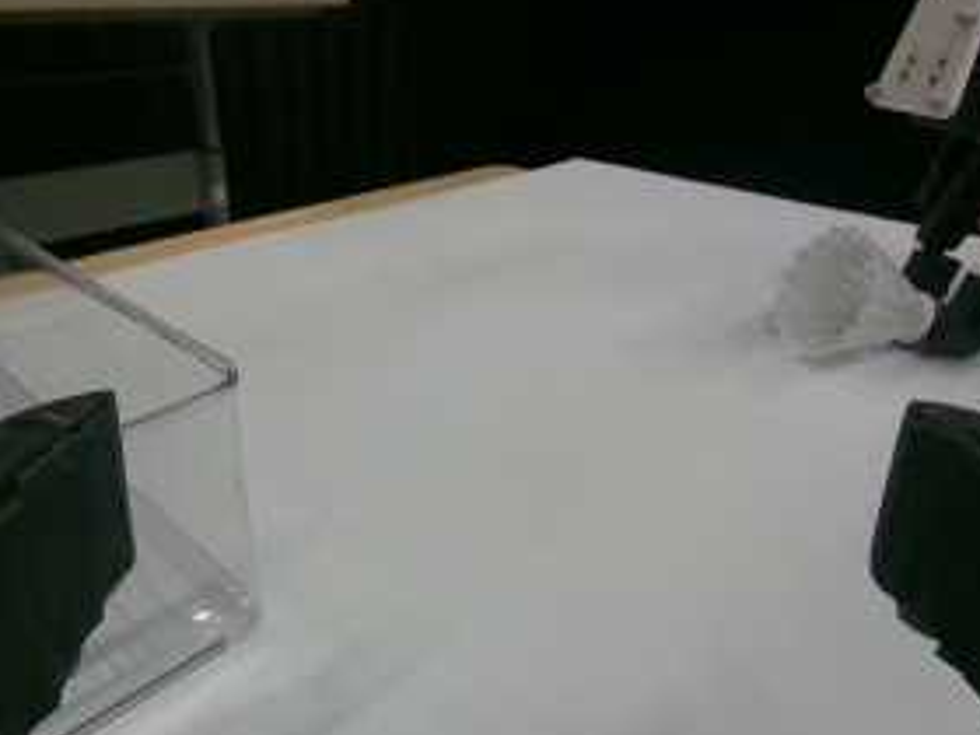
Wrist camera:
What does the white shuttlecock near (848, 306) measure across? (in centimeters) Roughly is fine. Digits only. 6
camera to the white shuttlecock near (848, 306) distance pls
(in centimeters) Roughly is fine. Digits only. 36
